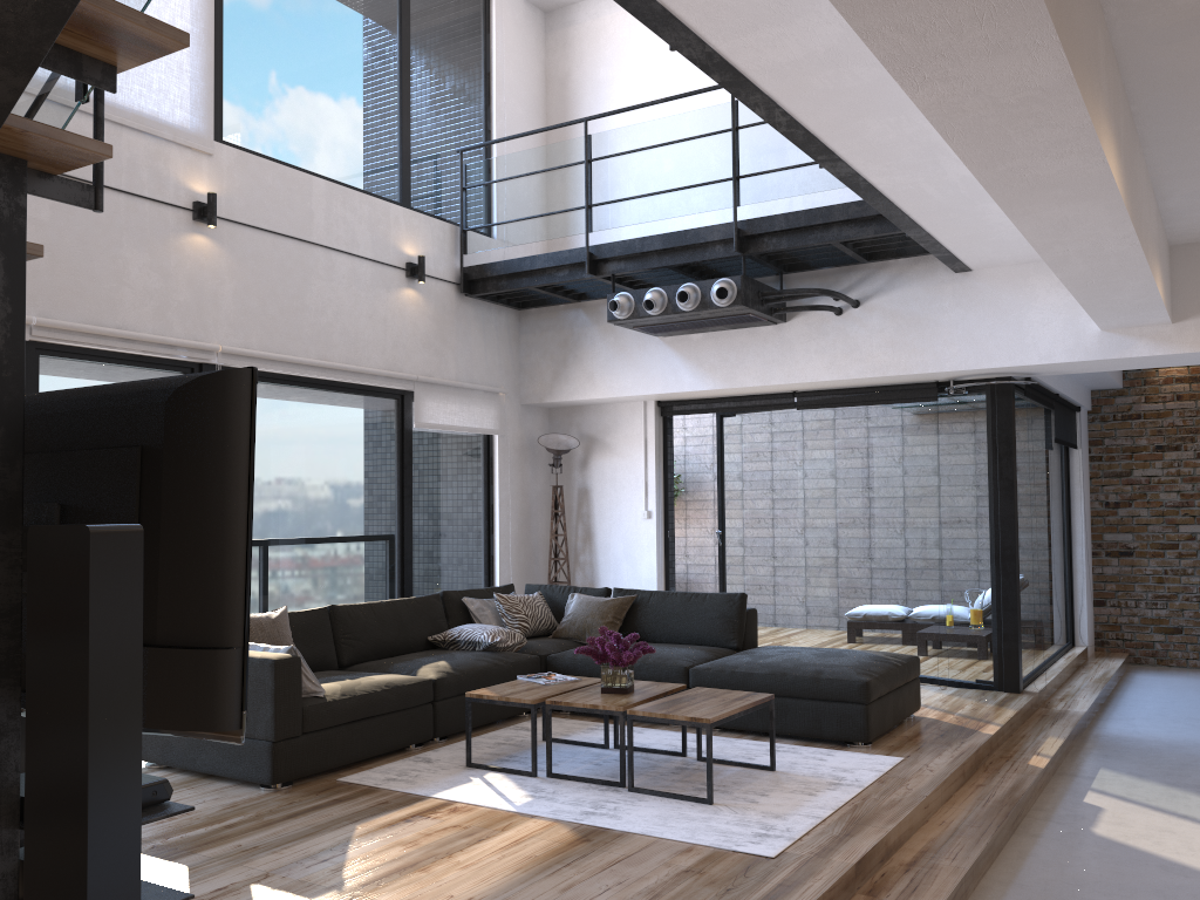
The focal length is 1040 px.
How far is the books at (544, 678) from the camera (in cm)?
527.1
